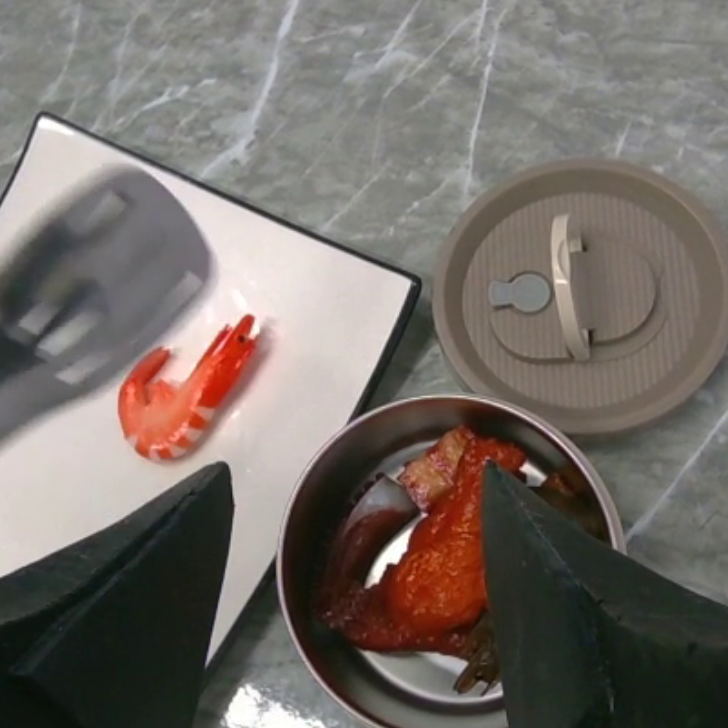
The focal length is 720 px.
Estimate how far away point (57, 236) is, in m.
0.33
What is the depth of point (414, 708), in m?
0.24
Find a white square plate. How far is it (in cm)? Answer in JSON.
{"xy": [333, 307], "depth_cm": 29.4}
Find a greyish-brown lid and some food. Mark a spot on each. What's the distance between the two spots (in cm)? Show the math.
Greyish-brown lid: pixel (587, 285), depth ≈ 27.7 cm
Food: pixel (164, 416), depth ≈ 30.2 cm
Difference in the image plane ≈ 17.9 cm
Depth difference = 30.2 - 27.7 = 2.5 cm
Total distance = √(difference in the image plane² + depth difference²) = √(17.9² + 2.5²) = 18.1 cm
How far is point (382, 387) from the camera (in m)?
0.30
